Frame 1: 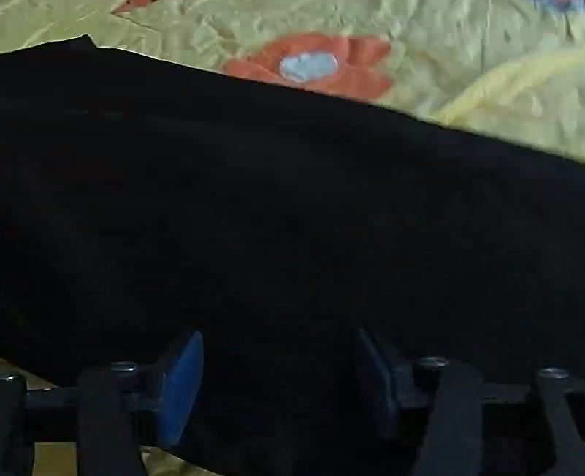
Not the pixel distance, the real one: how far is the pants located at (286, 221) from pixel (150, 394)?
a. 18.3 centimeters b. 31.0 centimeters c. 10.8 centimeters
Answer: c
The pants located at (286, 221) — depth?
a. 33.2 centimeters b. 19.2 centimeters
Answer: b
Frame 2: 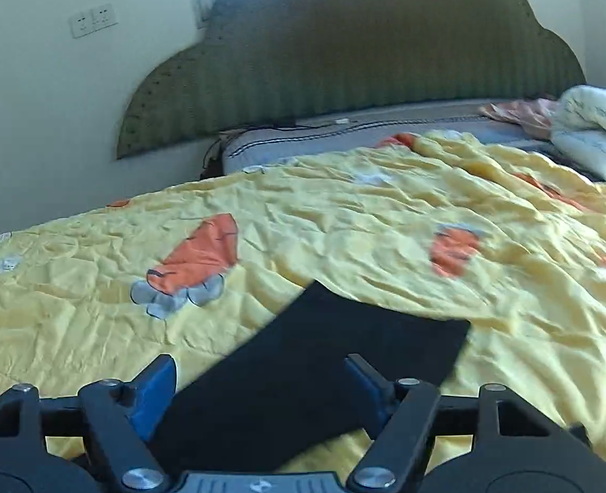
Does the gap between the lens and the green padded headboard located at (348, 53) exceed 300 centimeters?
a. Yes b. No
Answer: b
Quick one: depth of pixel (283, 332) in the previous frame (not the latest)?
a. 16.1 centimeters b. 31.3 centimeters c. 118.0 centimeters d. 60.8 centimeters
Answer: a
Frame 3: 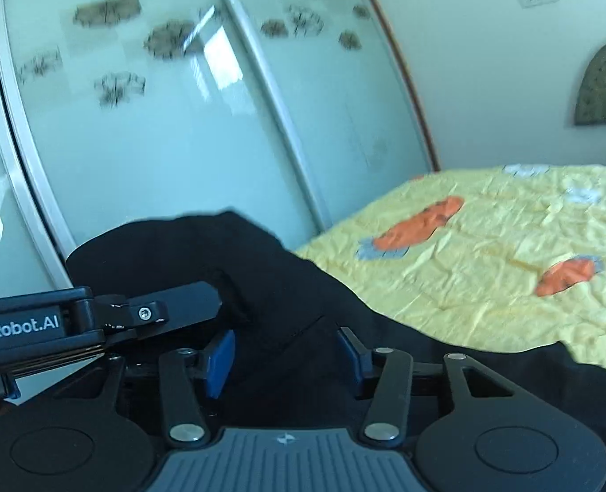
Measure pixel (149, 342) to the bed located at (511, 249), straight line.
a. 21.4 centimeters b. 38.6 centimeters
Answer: b
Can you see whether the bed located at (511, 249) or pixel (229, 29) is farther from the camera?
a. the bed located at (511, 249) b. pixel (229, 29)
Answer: b
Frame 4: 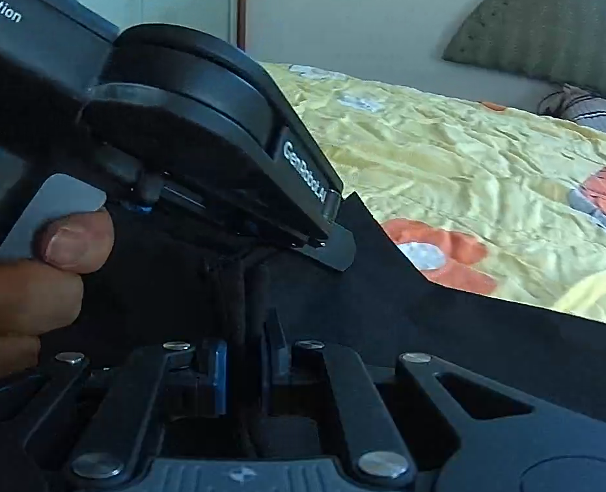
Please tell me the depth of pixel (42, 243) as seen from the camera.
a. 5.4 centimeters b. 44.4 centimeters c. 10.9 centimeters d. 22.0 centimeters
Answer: c
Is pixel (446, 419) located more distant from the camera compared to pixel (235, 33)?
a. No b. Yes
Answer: a
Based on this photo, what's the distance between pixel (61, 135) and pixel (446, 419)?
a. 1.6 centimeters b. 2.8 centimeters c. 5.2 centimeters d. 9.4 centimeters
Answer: d
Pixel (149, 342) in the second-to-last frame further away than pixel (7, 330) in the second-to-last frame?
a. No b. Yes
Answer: b
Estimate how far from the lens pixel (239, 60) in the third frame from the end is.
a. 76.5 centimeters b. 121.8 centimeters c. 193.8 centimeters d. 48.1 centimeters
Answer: b
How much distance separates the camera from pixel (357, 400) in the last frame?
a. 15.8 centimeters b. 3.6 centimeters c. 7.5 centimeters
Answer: c
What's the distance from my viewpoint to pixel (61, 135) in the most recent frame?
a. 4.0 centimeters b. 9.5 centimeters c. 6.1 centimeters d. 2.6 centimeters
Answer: b
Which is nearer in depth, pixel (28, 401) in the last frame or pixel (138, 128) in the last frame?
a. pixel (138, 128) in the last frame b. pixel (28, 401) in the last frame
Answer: b
